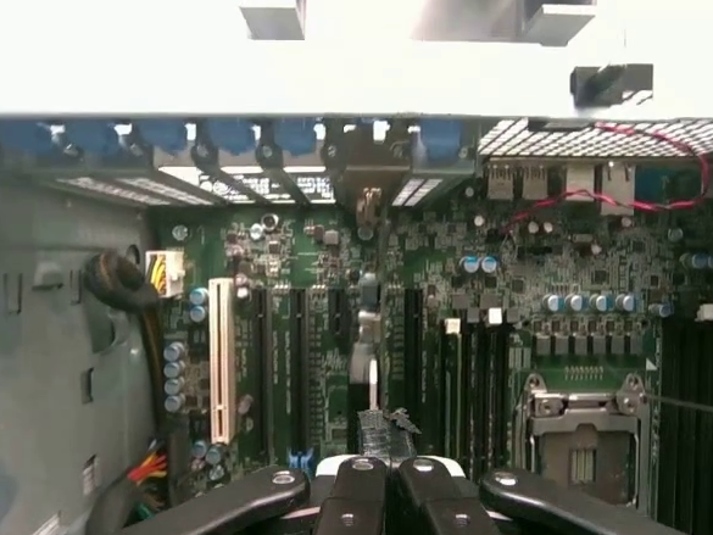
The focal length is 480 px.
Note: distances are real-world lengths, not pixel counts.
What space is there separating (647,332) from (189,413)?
256mm

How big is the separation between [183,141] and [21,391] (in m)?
0.103

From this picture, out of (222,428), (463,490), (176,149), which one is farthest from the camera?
(222,428)

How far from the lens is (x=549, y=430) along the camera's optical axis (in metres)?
0.256

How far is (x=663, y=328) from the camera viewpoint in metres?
0.260

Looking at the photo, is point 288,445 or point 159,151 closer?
point 159,151

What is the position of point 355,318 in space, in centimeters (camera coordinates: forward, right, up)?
(26.0, -0.1, -2.8)

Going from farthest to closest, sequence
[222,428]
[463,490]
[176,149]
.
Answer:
[222,428] > [176,149] > [463,490]

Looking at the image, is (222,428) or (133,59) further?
(222,428)

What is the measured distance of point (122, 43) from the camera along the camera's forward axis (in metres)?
0.109

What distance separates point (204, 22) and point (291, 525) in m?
0.275

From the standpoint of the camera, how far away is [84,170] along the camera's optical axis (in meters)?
0.153

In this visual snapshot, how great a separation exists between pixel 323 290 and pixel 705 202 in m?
0.215

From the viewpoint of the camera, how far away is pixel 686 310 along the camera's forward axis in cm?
24.8

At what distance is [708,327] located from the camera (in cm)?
25.6

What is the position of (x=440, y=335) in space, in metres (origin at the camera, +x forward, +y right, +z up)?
(0.260, 0.046, -0.037)

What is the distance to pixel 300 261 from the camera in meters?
0.261

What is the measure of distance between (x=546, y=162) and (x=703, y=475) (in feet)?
0.650

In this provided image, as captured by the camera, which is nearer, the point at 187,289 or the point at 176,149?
the point at 176,149

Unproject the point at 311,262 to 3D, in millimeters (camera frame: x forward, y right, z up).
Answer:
(261, -24, 3)

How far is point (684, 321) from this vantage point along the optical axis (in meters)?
0.256

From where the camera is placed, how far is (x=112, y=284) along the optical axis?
0.197 meters

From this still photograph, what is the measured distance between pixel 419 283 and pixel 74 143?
0.173m
